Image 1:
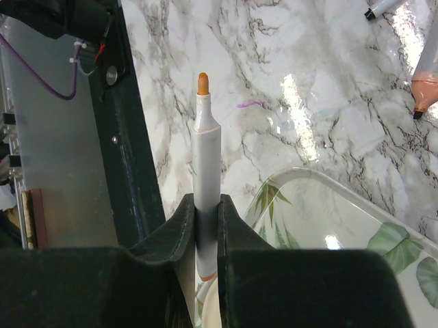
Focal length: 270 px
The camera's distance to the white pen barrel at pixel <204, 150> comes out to 110 millimetres.
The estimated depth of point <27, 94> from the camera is 652 millimetres.
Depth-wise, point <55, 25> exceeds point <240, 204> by 70 millimetres.
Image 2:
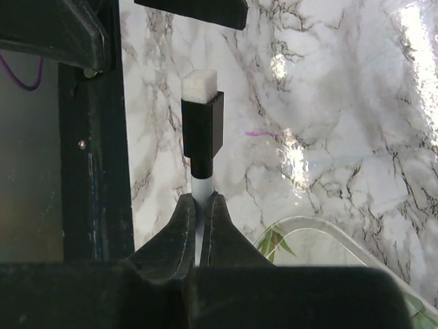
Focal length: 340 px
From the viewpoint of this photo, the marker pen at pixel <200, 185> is 134 millimetres away.
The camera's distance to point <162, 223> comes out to 361 millimetres.
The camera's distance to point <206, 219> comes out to 115 millimetres.
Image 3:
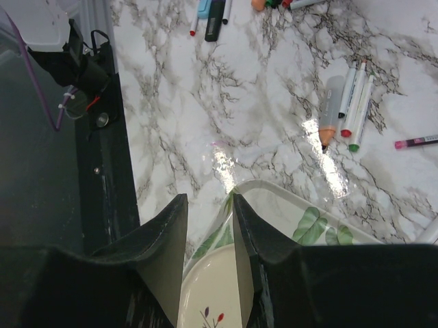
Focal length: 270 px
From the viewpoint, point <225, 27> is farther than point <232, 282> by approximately 125 millimetres.
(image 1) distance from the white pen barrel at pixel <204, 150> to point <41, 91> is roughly 653 millimetres
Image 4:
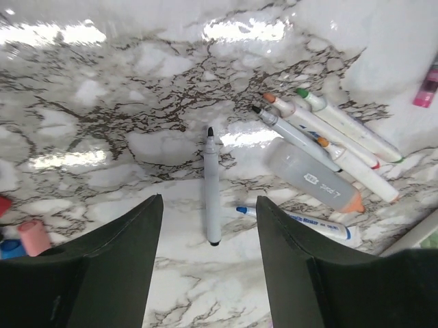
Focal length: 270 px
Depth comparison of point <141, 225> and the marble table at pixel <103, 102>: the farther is the marble table at pixel <103, 102>.
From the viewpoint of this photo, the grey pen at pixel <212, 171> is 176 millimetres away.
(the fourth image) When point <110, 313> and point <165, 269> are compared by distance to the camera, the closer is point <110, 313>.
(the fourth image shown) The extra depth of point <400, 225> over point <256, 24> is 113 millimetres.
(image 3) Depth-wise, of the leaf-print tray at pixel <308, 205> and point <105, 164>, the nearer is the leaf-print tray at pixel <308, 205>.
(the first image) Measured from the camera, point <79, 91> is 495 millimetres away.
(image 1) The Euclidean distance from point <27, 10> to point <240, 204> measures 354 millimetres.
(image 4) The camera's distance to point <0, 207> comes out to 143 millimetres.
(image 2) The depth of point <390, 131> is 256 millimetres.
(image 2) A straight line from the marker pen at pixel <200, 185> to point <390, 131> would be 187 millimetres long.
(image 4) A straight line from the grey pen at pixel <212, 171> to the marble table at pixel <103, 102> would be 76 millimetres long.
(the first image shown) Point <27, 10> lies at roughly 330 millimetres from the camera.
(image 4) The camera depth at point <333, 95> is 177 millimetres.
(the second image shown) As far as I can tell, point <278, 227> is 278 millimetres from the camera.
